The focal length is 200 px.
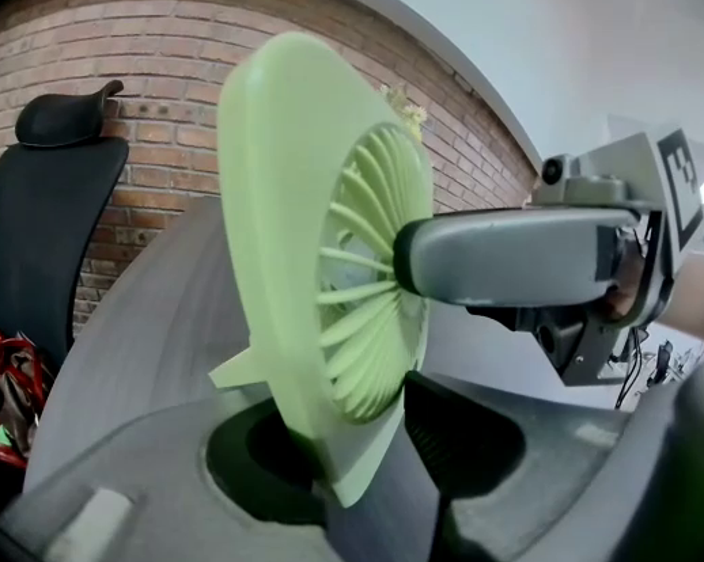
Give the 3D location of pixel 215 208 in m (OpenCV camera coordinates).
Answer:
(-0.324, -0.167, 0.425)

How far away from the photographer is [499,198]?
962mm

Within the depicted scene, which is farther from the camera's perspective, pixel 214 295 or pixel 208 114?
pixel 208 114

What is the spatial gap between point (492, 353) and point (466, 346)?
0.048 meters

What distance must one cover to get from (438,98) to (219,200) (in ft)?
2.675

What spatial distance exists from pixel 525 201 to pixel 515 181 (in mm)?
269

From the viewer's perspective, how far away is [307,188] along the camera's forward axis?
0.047 metres

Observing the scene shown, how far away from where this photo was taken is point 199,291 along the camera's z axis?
19.4 centimetres

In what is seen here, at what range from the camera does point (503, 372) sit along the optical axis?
21.7 cm

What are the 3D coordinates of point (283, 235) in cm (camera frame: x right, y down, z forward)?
(-1.5, -1.0, 4.4)

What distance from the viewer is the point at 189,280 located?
7.90 inches

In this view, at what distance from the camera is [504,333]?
12.42 inches

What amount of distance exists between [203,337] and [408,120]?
0.458m

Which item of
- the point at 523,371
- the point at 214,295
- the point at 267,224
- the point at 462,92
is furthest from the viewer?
the point at 462,92

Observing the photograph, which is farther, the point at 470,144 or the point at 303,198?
the point at 470,144

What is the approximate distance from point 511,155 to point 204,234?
1.377m

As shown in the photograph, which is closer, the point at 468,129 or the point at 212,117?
the point at 212,117

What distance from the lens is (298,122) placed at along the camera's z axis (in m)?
0.042

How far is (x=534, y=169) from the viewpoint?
950mm

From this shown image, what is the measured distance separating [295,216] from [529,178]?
1639mm

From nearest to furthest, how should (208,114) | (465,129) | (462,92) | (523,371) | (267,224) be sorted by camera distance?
(267,224)
(523,371)
(208,114)
(462,92)
(465,129)

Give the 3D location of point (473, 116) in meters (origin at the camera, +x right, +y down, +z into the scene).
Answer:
(0.507, -0.707, 0.634)

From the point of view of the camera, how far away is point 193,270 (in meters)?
0.217
